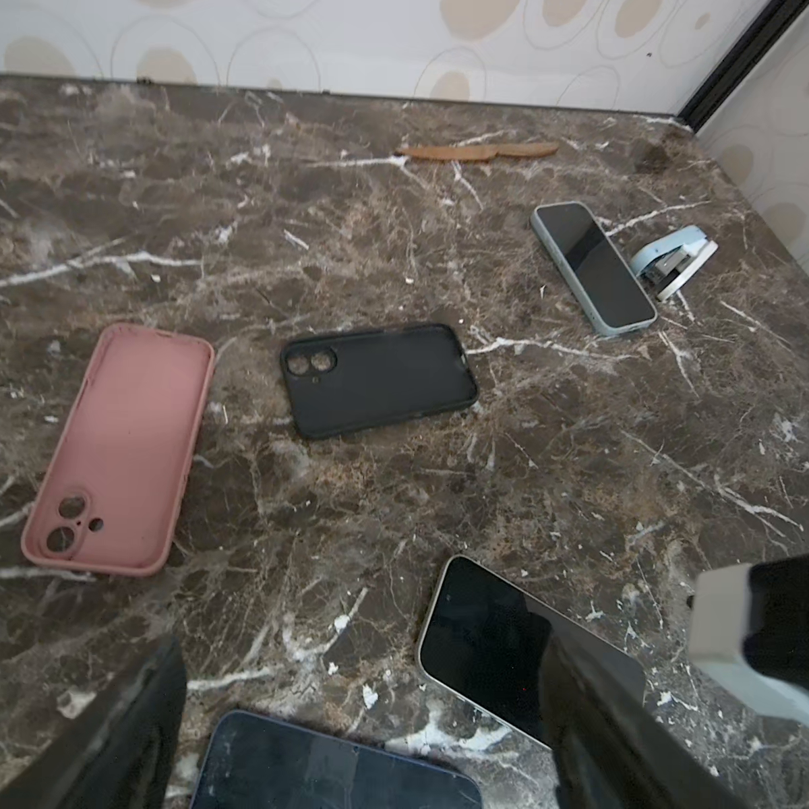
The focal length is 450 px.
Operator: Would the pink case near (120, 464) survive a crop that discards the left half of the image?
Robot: no
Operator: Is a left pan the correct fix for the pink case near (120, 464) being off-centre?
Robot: yes
